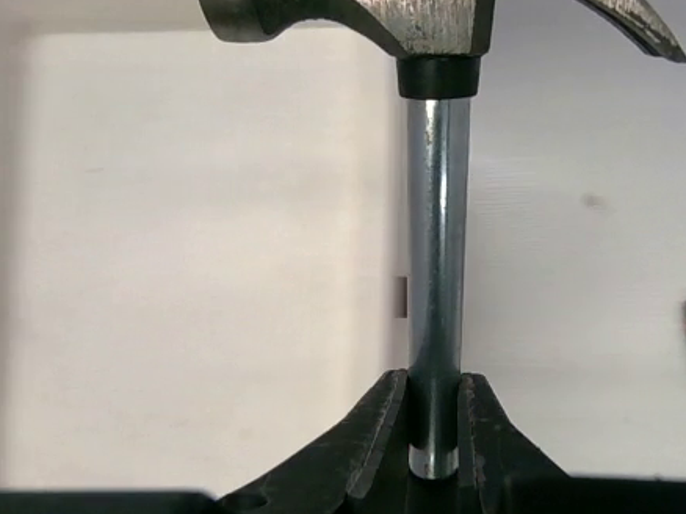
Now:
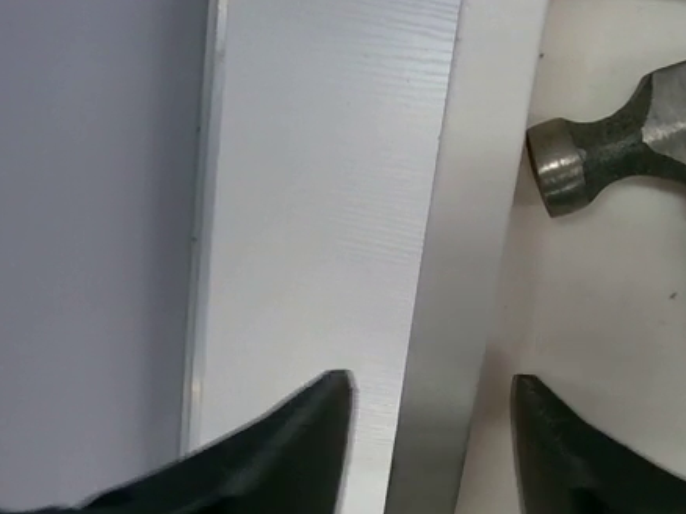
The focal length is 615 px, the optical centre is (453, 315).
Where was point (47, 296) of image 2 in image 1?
out of view
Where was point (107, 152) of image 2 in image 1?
out of view
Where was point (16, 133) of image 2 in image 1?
out of view
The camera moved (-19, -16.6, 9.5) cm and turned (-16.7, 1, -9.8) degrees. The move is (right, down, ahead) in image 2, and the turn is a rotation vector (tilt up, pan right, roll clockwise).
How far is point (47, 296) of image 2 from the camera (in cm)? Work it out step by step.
Match in image 1: out of view, so can't triangulate
Estimated depth ≈ 31.1 cm
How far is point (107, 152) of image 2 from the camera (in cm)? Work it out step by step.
Match in image 1: out of view, so can't triangulate
Estimated depth ≈ 33.5 cm
